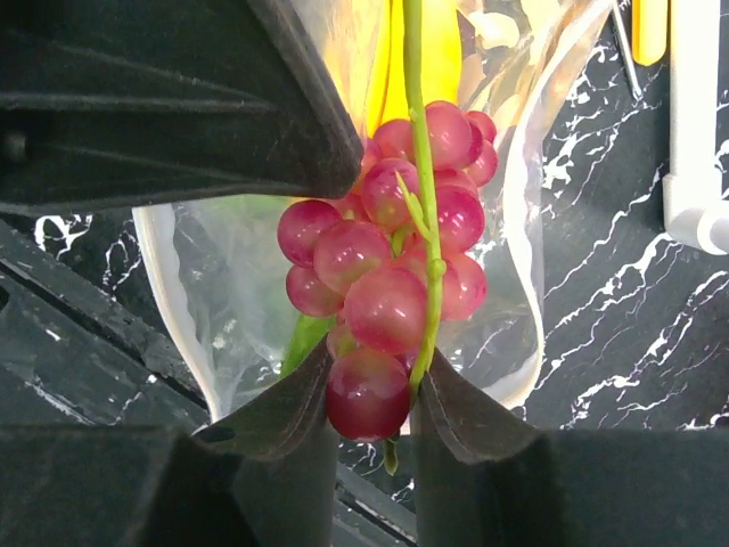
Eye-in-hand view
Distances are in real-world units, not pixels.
Q1. how far the spot at (308, 243) from the spot at (297, 50)
A1. about 4.9cm

Q2. between the spot at (720, 35) and the spot at (308, 243) which is further from camera
A2. the spot at (720, 35)

Q3. How far is the spot at (131, 351) from where the picture was taken?
A3. about 37.2cm

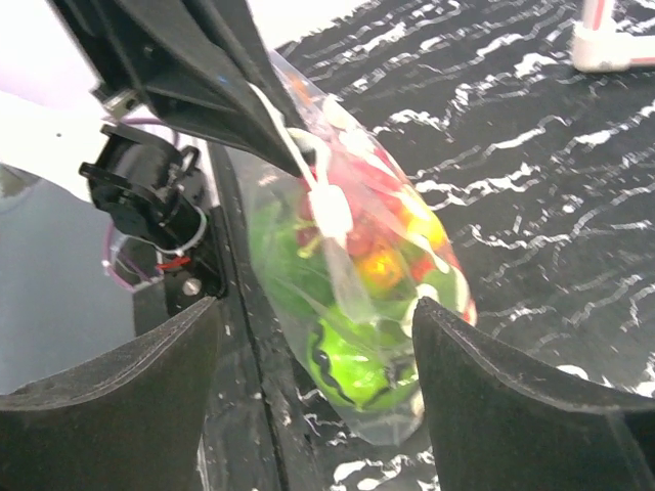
Q4. how far the spot at (592, 93) from the spot at (603, 352)
A4. about 26.8cm

Q5. between the spot at (183, 89) and the spot at (603, 352) which is further from camera
A5. the spot at (603, 352)

Q6. How far is the spot at (411, 141) from where the picture was taken?
A6. about 48.9cm

